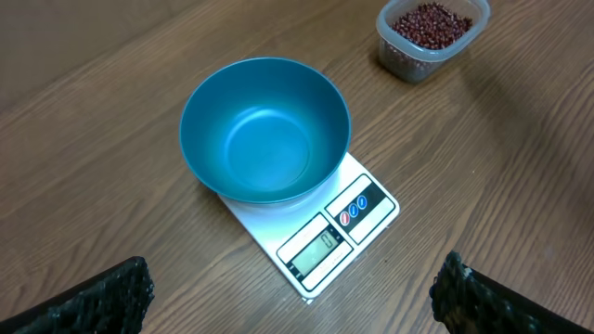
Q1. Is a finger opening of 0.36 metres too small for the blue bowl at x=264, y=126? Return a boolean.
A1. False

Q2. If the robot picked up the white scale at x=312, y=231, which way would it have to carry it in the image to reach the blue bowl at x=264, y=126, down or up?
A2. Up

